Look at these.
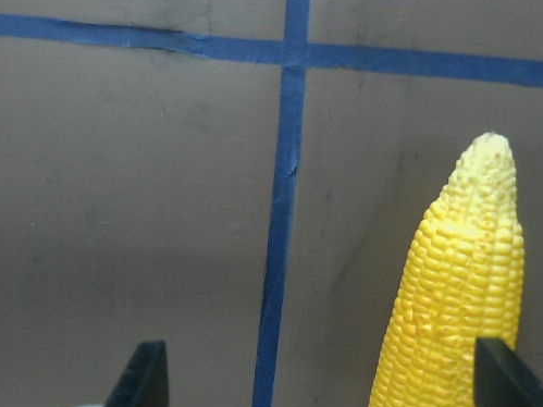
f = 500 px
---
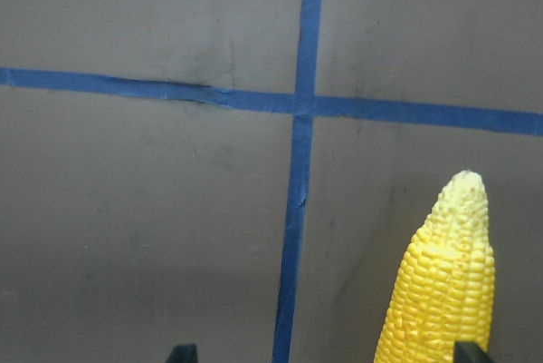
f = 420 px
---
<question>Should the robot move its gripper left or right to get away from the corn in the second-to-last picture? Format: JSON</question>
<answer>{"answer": "left"}</answer>
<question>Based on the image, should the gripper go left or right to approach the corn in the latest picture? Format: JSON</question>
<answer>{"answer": "right"}</answer>
